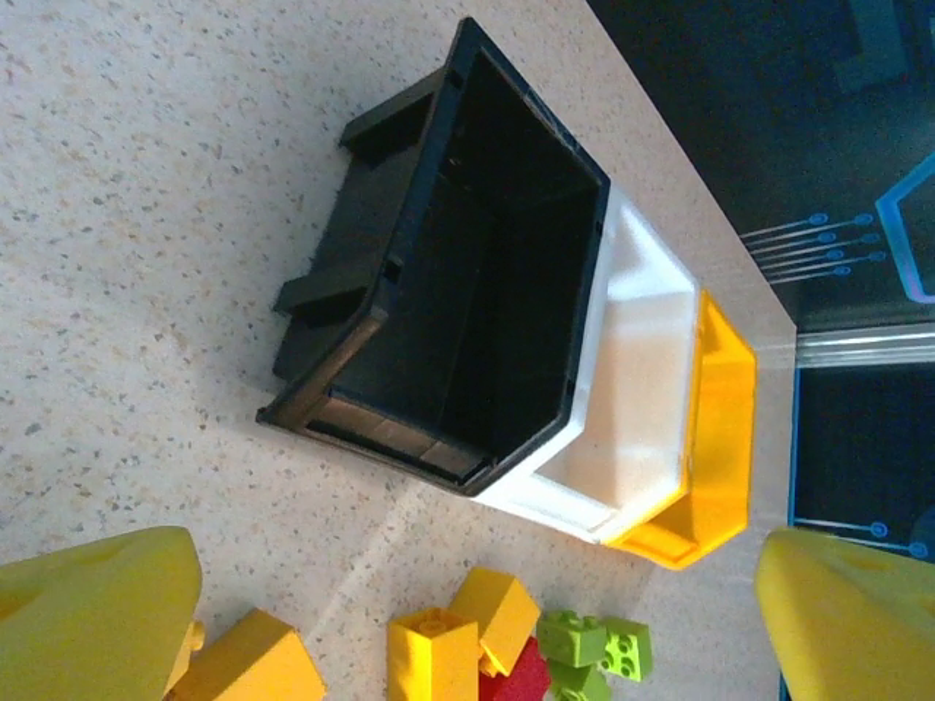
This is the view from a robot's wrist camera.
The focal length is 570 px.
Query: width of the black bin at (430, 351)? Don't use digits.
Result: Thirteen centimetres
Query: If I'm looking through this camera, how far away is the black bin at (430, 351)? Don't use digits.
Result: Thirty-one centimetres
